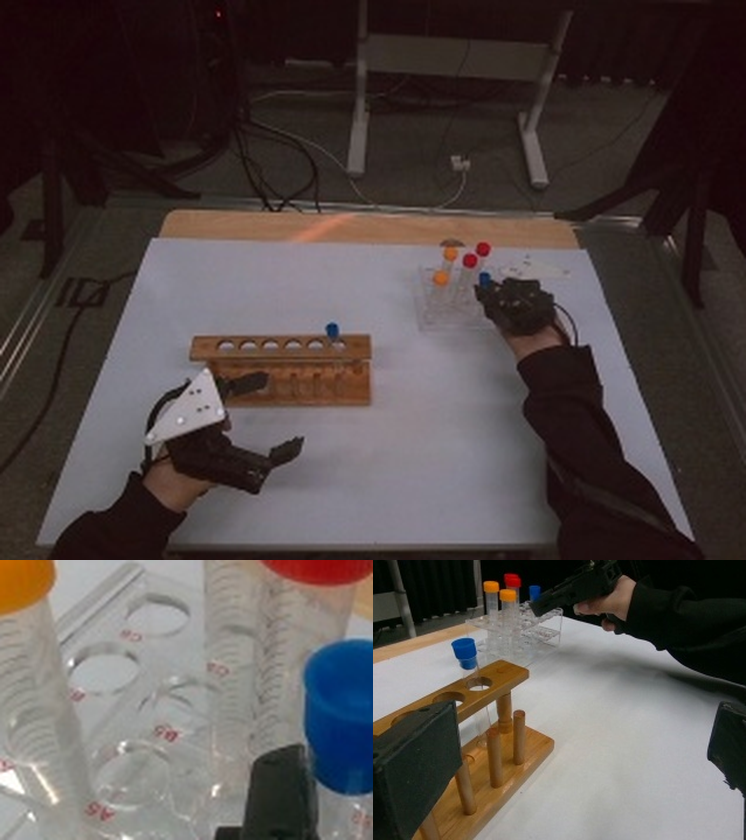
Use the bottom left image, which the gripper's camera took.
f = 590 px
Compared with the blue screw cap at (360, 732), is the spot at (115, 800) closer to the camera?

no

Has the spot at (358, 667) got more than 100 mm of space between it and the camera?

no

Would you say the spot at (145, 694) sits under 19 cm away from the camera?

yes

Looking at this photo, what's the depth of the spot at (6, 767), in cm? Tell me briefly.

The distance between the lens and the spot at (6, 767) is 13.1 cm.

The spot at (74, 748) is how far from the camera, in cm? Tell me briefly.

Relative to the camera, the spot at (74, 748) sits at a depth of 13.0 cm.

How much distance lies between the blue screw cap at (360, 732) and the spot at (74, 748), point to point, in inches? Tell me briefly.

The distance from the blue screw cap at (360, 732) to the spot at (74, 748) is 3.1 in.

